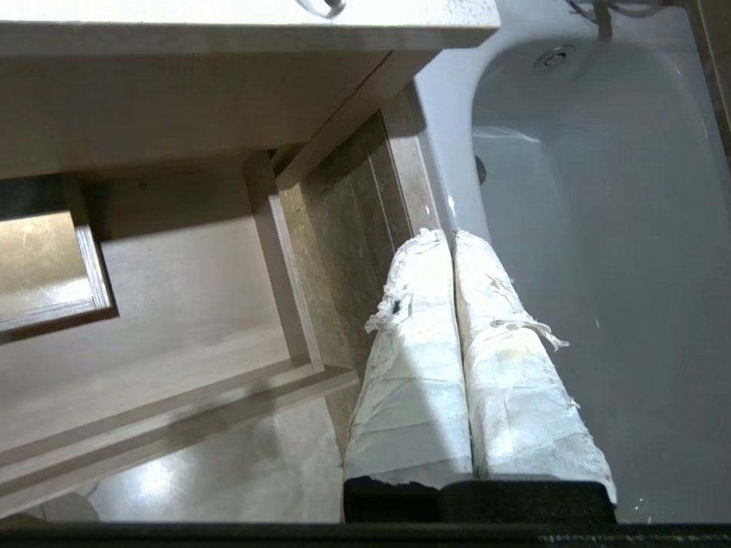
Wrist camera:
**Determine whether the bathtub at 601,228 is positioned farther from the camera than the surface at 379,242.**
Yes

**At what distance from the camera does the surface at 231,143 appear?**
About 65.5cm

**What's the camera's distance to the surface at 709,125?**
About 97.7cm

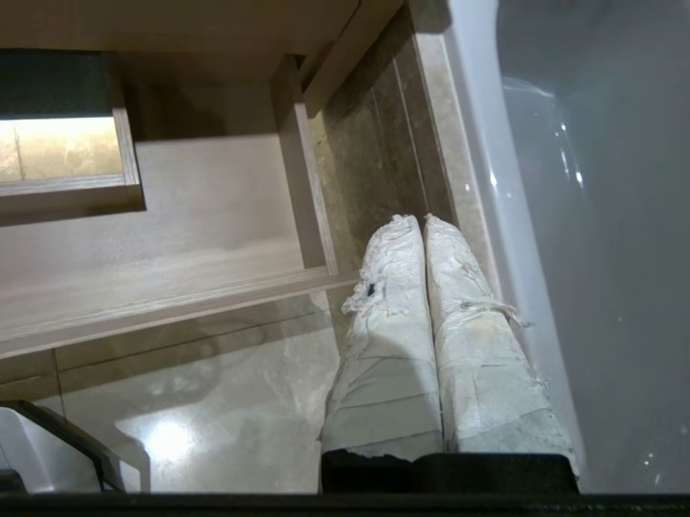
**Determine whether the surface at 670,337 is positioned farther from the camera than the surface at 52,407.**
Yes

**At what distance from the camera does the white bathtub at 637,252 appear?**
About 112.2cm

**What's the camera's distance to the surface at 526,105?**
About 117.6cm

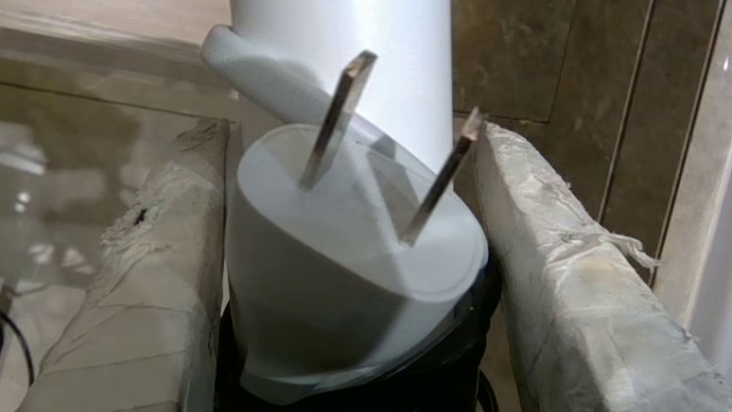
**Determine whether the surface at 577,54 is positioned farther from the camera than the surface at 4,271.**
No

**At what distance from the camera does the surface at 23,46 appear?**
About 37.0cm

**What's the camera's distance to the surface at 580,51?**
About 56.4cm

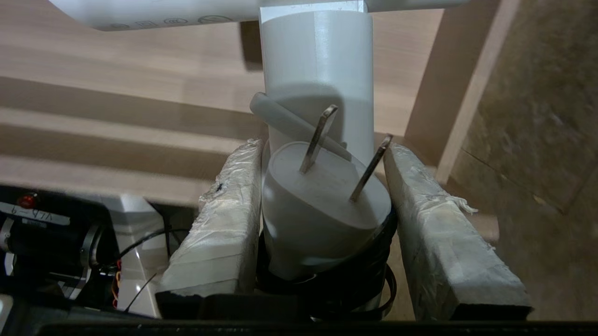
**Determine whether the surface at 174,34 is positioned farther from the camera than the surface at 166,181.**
Yes

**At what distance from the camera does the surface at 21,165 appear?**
About 27.3cm

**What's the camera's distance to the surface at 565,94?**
About 34.4cm

